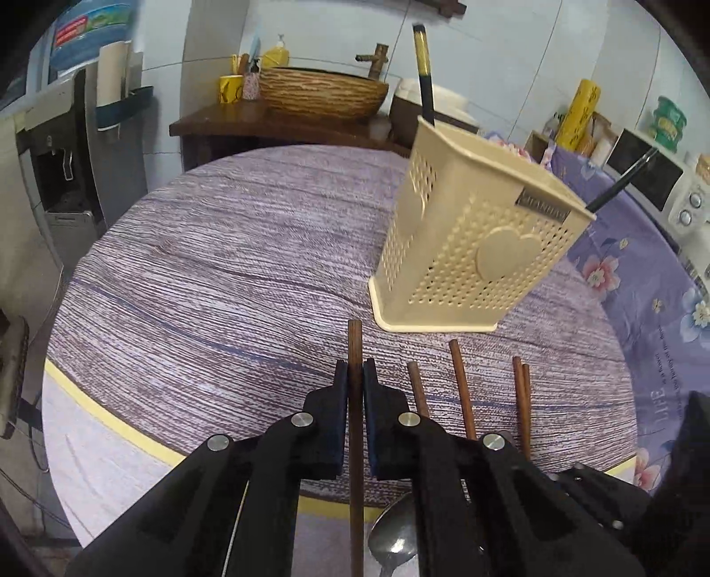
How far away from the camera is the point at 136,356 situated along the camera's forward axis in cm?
15.3

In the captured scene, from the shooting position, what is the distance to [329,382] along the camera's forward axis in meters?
0.182

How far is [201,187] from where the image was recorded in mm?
301

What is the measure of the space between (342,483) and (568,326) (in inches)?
13.64

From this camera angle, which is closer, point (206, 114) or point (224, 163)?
point (224, 163)

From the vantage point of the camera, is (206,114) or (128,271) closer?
(128,271)

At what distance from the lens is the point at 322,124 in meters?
0.596

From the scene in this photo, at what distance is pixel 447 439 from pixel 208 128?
2.571 ft

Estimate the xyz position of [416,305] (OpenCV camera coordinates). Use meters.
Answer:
(0.046, 0.006, 0.205)

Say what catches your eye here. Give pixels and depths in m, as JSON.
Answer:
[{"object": "holder", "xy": [471, 262], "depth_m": 0.170}, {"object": "tabletop", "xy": [213, 275], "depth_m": 0.218}, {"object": "wooden chopstick", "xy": [355, 426], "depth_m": 0.113}]

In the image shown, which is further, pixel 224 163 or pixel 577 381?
pixel 224 163

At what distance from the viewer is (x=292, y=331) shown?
0.203m

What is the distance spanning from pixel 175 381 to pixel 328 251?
0.186 meters

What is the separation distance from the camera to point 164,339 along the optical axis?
168 mm

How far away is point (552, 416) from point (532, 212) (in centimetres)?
20.0

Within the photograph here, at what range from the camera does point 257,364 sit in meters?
0.180

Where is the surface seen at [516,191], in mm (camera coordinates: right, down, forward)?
(89, -59, 124)

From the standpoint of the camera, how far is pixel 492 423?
0.609ft
